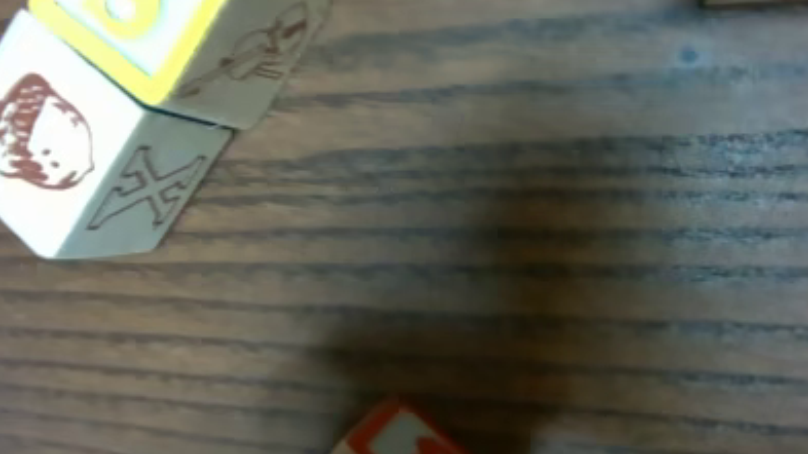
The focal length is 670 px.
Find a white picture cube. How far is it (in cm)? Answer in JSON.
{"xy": [85, 165], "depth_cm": 10.5}
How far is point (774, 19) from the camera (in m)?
0.105
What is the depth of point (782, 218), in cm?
10.6
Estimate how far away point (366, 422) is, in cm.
11.2
